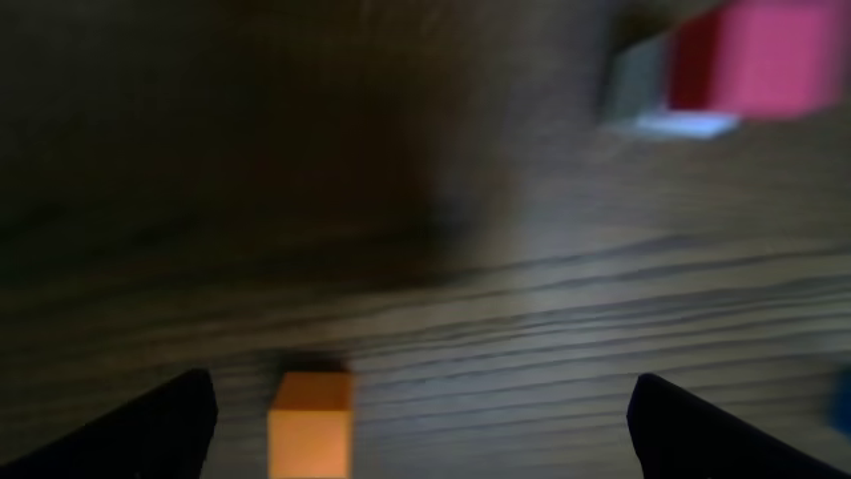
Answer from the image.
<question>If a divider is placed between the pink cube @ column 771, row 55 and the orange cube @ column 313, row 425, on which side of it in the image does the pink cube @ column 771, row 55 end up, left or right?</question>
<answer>right</answer>
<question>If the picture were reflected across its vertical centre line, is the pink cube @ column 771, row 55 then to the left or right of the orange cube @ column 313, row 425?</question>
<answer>left</answer>
